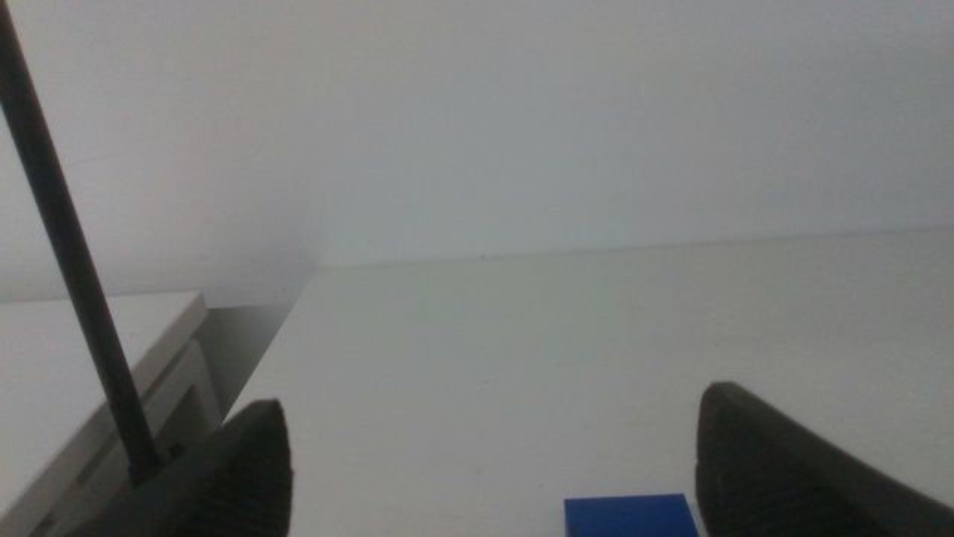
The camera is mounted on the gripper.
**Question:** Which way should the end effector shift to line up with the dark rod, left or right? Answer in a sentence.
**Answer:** Aligning the TCP with the dark rod requires a shift to the left.

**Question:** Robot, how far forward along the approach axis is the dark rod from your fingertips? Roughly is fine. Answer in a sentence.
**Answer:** The fingertips would draw level with the dark rod after a forward move of 27 centimetres.

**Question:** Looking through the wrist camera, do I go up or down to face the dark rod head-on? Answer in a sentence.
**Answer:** Pointing the TCP at the dark rod means moving it in the image up.

